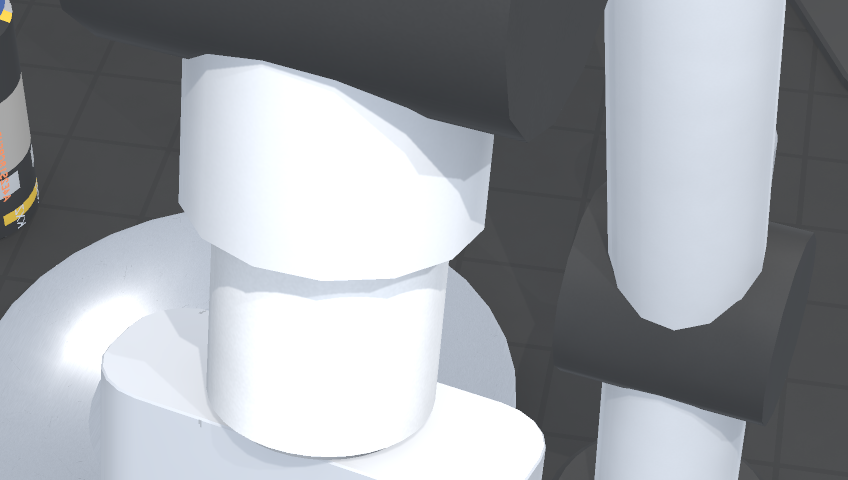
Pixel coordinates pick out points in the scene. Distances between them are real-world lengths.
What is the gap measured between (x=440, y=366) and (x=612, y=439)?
0.17 meters

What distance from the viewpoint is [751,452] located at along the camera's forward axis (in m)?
1.11

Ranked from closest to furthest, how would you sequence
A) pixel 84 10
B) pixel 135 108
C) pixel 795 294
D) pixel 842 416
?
1. pixel 84 10
2. pixel 795 294
3. pixel 842 416
4. pixel 135 108

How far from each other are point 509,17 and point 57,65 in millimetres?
968

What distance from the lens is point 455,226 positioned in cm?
44.5

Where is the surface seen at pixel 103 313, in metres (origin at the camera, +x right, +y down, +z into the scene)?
(-0.161, 0.037, 1.161)

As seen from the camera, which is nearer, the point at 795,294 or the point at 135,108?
the point at 795,294

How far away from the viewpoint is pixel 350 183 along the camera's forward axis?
42.8cm

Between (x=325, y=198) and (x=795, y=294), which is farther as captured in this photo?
(x=795, y=294)

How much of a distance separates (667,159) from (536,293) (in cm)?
37.1

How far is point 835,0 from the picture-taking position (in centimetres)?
135.8

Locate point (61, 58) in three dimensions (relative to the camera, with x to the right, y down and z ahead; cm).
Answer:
(-20.9, -10.5, 133.1)

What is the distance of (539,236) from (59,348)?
0.26 m

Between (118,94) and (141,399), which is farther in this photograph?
(118,94)

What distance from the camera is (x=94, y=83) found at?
131.4cm

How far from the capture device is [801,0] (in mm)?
1358

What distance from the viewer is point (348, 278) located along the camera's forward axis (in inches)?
17.31

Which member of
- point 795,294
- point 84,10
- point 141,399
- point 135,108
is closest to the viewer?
point 84,10

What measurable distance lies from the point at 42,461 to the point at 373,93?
70.1cm

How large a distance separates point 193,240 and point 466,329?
0.15m

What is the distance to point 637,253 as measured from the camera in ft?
2.88

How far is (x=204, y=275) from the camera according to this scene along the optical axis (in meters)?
1.18

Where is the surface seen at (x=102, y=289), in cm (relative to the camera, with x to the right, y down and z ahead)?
(-16.3, 2.5, 116.8)
